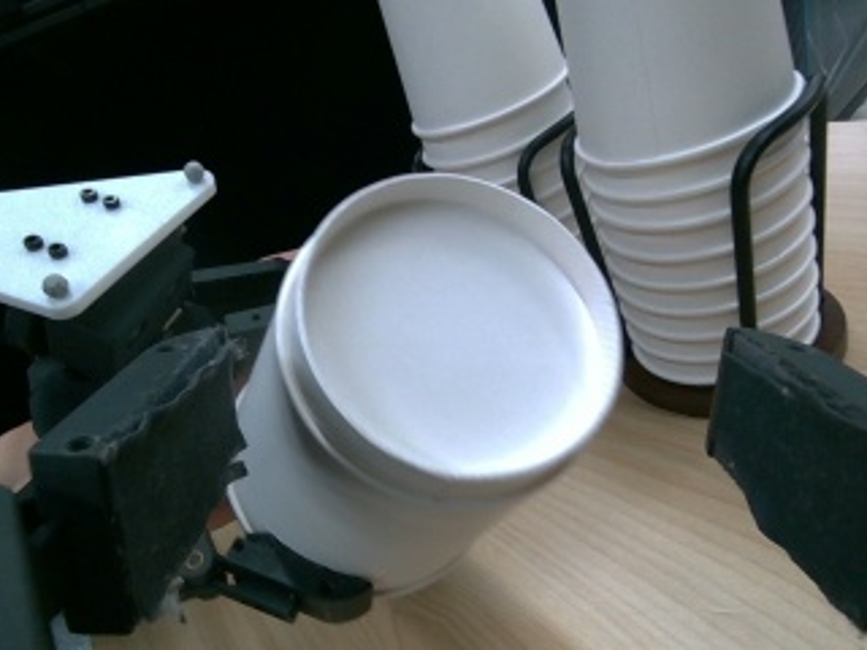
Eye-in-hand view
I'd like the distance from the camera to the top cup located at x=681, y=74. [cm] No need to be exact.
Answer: The top cup located at x=681, y=74 sits about 20 centimeters away.
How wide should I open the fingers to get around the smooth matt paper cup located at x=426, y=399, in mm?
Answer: Around 55 millimeters across.
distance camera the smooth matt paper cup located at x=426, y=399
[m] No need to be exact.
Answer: About 0.10 meters.
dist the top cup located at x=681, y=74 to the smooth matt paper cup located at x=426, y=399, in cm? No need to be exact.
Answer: About 16 centimeters apart.
